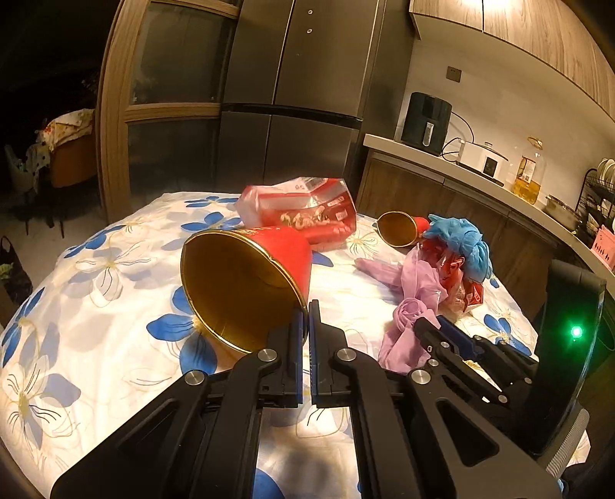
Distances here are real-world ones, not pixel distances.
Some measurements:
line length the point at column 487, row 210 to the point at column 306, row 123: 75.7 cm
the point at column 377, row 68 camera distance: 66.7 cm
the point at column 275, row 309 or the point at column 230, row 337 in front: the point at column 230, row 337
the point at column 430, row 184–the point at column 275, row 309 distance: 83.8 cm
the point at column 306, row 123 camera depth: 80.1 cm
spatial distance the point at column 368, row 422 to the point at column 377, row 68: 98.9 cm
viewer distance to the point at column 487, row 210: 68.7 cm
